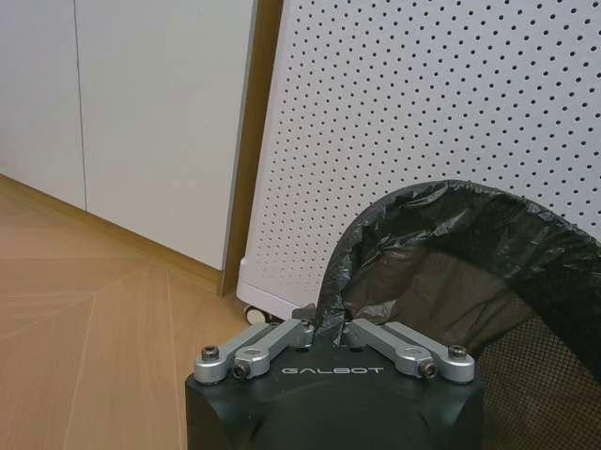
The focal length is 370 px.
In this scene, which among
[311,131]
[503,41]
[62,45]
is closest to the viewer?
[503,41]

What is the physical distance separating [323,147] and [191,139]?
0.893ft

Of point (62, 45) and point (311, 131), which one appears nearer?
point (311, 131)

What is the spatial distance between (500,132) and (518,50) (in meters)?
0.093

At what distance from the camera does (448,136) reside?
48.2 centimetres

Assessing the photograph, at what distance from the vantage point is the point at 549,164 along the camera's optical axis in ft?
1.463

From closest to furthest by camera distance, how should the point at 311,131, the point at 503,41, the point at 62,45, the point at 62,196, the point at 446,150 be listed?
the point at 503,41 < the point at 446,150 < the point at 311,131 < the point at 62,45 < the point at 62,196

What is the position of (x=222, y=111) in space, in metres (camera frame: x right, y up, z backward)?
(-0.138, 0.208, -0.637)

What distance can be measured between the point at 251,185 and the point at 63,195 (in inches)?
20.52

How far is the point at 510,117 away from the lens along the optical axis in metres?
0.452

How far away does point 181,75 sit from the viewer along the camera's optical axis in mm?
649

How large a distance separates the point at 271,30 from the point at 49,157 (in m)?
0.629

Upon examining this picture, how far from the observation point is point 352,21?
48.7 centimetres

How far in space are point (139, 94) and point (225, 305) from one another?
1.487 feet

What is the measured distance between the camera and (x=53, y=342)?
615 mm

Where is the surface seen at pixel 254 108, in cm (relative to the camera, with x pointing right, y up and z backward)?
(-8.1, 21.1, -63.3)

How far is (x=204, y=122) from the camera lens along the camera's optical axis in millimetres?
660

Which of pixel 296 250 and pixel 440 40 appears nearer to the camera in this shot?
pixel 440 40

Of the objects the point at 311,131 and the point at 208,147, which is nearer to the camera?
the point at 311,131

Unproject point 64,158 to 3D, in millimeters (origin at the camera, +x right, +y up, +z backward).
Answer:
(-548, 167, -847)

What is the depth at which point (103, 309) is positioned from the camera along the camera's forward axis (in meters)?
0.708

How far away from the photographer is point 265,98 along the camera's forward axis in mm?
638

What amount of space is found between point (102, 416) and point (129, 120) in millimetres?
531
